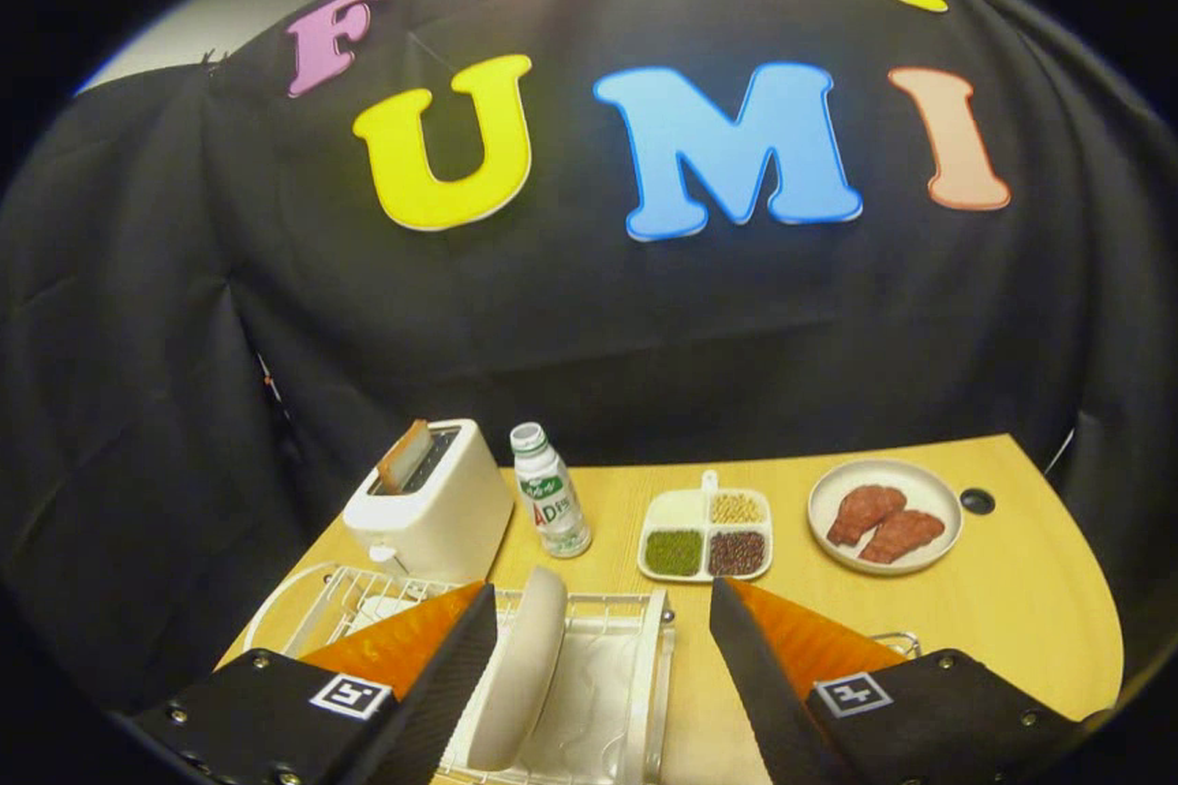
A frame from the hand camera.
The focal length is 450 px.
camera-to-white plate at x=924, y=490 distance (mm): 472
